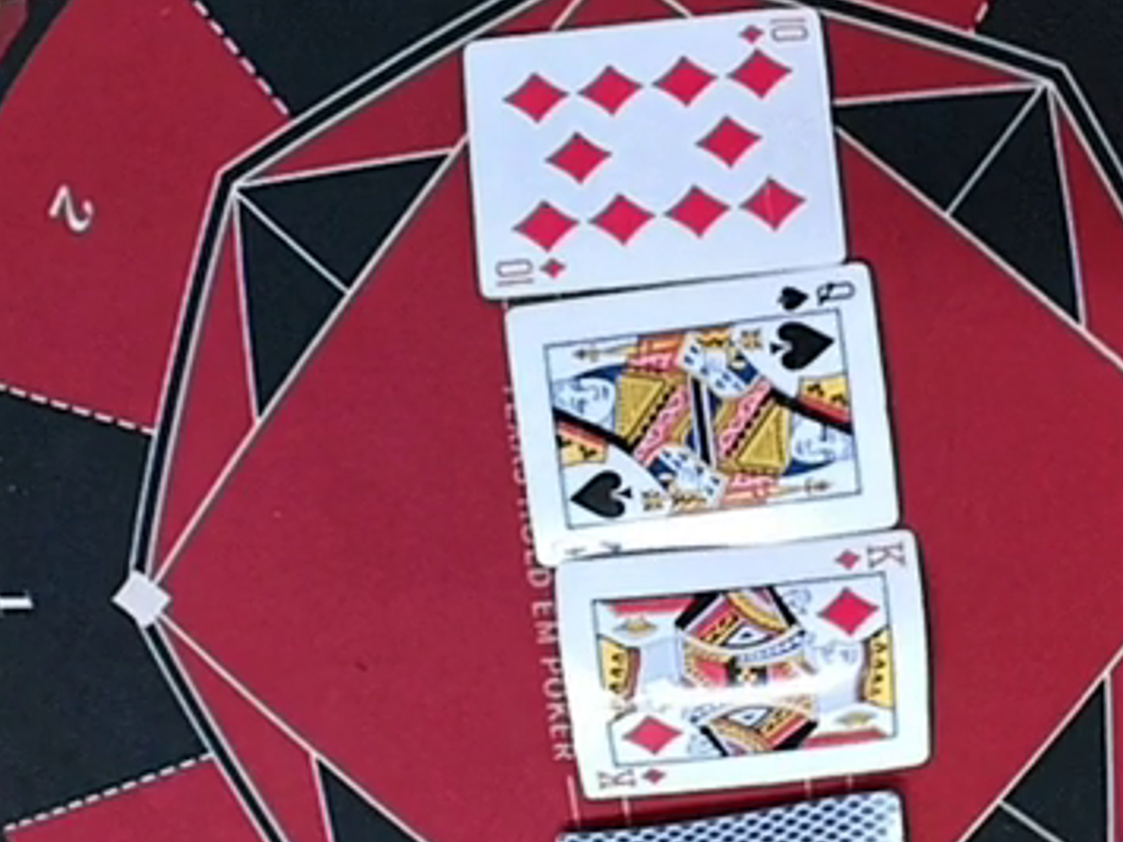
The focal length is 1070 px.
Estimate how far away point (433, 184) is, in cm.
24.8
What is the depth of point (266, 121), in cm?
24.9
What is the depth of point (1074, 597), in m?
0.246
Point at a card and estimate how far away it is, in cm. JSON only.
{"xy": [651, 149], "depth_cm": 24.7}
